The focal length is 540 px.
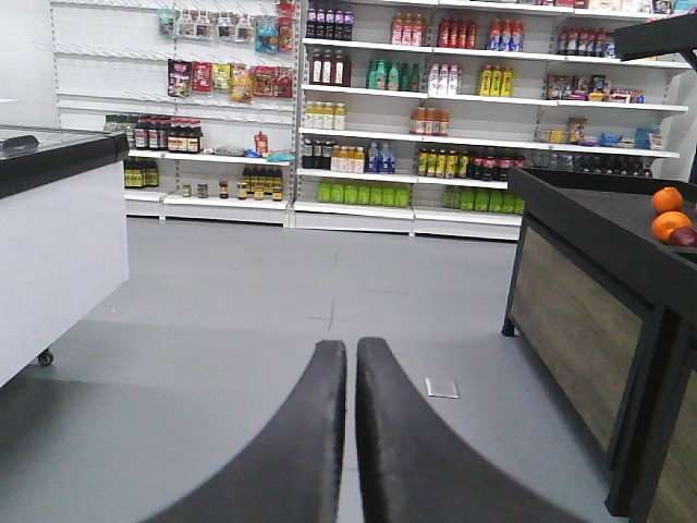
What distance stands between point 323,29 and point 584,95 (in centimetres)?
188.4

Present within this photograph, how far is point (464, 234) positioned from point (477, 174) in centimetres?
45.8

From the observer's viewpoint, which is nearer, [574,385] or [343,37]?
[574,385]

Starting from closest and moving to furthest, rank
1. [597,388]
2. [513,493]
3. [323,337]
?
1. [513,493]
2. [597,388]
3. [323,337]

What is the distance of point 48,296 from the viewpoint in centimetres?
141.0

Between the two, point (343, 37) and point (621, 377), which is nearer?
point (621, 377)

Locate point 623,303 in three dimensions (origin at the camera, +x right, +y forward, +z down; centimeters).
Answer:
(72.7, 141.4, 15.6)

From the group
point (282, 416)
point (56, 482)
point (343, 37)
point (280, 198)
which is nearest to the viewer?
point (282, 416)

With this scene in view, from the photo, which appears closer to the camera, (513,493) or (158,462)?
(513,493)

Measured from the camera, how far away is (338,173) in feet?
12.812

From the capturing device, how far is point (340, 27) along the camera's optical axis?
3683mm

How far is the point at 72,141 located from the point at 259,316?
1.176 metres

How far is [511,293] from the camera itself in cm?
237.6

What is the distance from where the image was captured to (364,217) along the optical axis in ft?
12.851

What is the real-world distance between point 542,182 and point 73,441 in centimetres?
169.1

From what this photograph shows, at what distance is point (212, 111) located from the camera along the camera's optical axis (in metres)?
4.084

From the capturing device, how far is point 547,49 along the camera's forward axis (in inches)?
154.37

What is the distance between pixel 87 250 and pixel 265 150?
2.605m

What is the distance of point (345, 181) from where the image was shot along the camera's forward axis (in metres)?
4.078

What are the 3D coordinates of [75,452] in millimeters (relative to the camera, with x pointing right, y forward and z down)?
(-750, 1519, 584)

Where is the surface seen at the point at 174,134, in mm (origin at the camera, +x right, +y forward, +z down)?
(-1219, 3884, -785)

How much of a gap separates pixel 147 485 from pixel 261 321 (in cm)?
103.4

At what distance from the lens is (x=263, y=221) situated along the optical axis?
3952 millimetres
